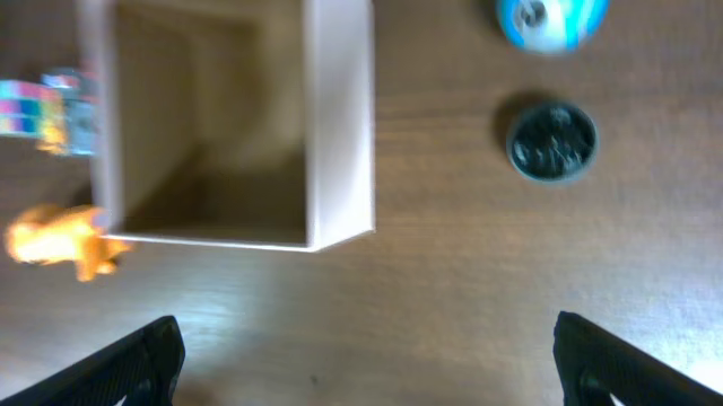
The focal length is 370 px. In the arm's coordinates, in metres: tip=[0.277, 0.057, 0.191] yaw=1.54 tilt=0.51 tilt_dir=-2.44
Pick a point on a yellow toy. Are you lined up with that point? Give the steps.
Yellow toy: pixel (53, 232)
Spot straight below the gripper: (452, 233)
Gap right in the picture ≈ -0.388 m
Gap up in the picture ≈ -0.012 m
Picture right, in the arm's axes = (cos(yaw), sin(yaw)) = (cos(1.54), sin(1.54)) = (0.031, 1.000)
Picture up, in the arm's axes = (-sin(yaw), cos(yaw)) = (-1.000, 0.031)
Move = gap right * picture right + gap up * picture up = -0.388 * (0.031, 1.000) + (-0.012) * (-1.000, 0.031) = (0.000, -0.388) m
Goal = tip + move = (0.277, 0.057) + (0.000, -0.388) = (0.277, -0.331) m
Length of the move = sqrt(0.000^2 + (-0.388)^2) = 0.388 m
Lined up (within 0.02 m)? 0.388 >= 0.02, so no
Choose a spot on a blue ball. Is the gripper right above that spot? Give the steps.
Blue ball: pixel (548, 26)
Spot straight below the gripper: (452, 233)
Gap right in the picture ≈ 0.058 m
Gap up in the picture ≈ 0.130 m
Picture right, in the arm's axes = (cos(yaw), sin(yaw)) = (cos(1.54), sin(1.54)) = (0.031, 1.000)
Picture up, in the arm's axes = (-sin(yaw), cos(yaw)) = (-1.000, 0.031)
Move = gap right * picture right + gap up * picture up = 0.058 * (0.031, 1.000) + 0.130 * (-1.000, 0.031) = (-0.128, 0.062) m
Goal = tip + move = (0.277, 0.057) + (-0.128, 0.062) = (0.149, 0.119) m
Length of the move = sqrt((-0.128)^2 + 0.062^2) = 0.142 m
Lined up (within 0.02 m)? 0.142 >= 0.02, so no
